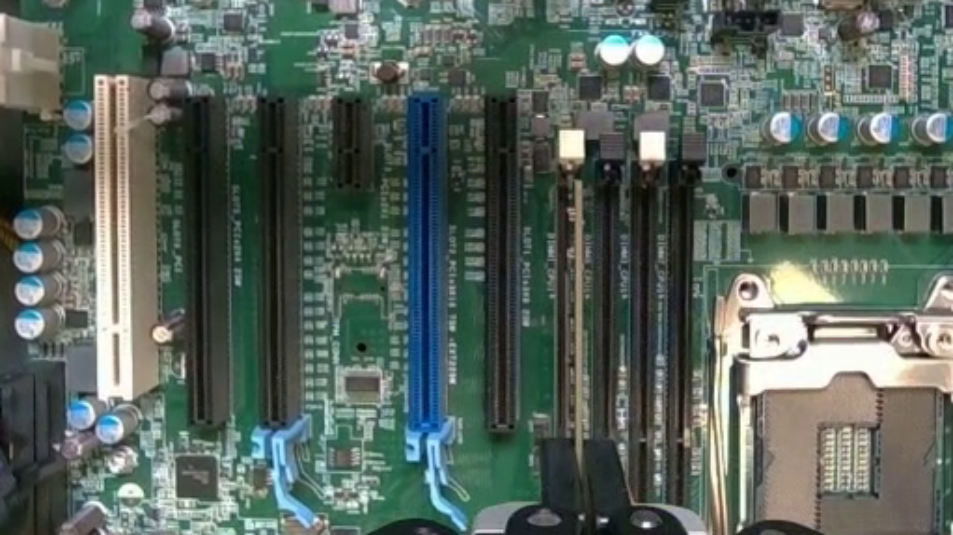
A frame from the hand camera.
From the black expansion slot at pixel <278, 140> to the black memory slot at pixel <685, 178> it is 11 cm.
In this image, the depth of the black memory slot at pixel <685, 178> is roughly 19 cm.
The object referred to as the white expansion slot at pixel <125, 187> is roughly 8 cm long.
